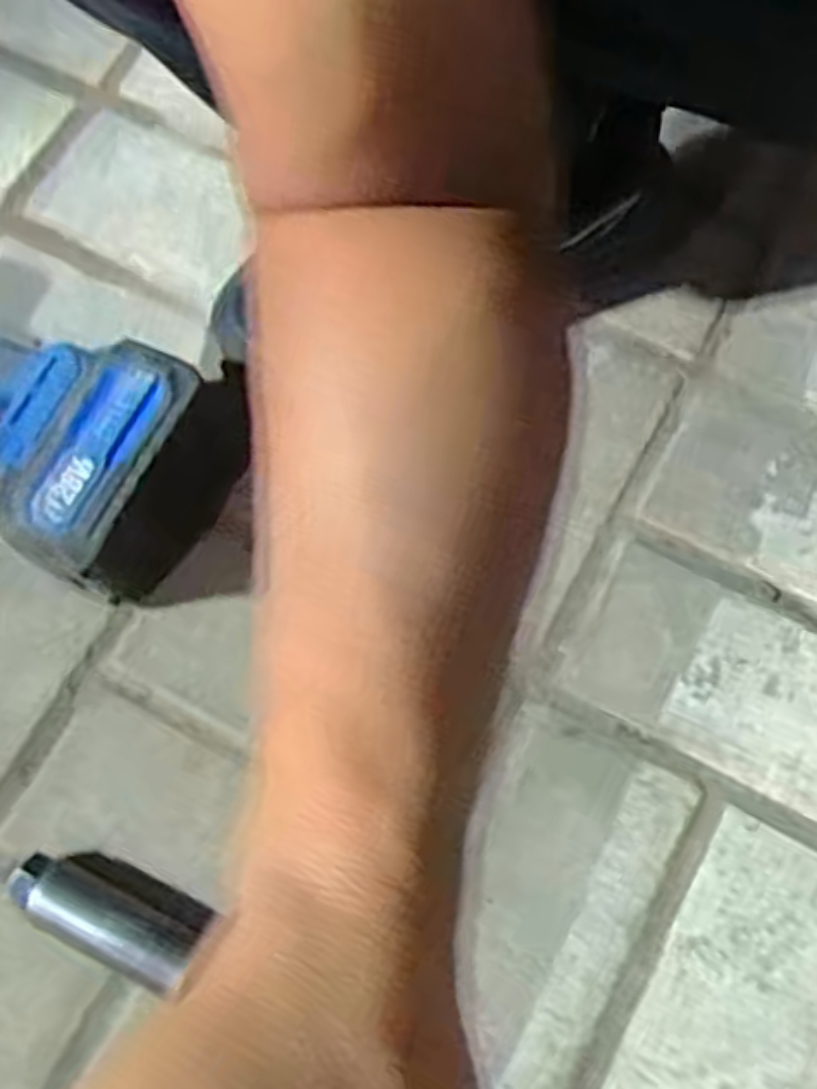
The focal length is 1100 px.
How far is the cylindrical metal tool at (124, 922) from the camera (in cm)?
50.2
